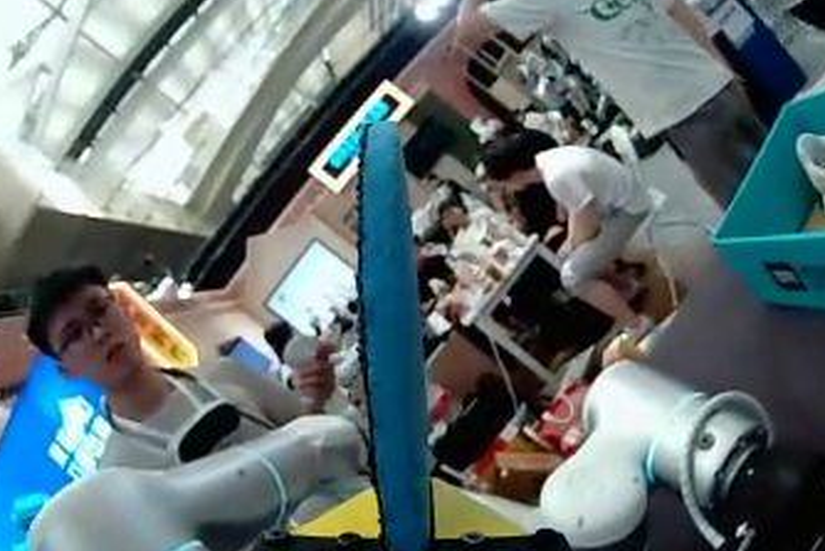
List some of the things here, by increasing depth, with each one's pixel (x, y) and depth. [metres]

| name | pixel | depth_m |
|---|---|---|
| white chair | [680, 223] | 2.804 |
| monitor | [319, 282] | 7.653 |

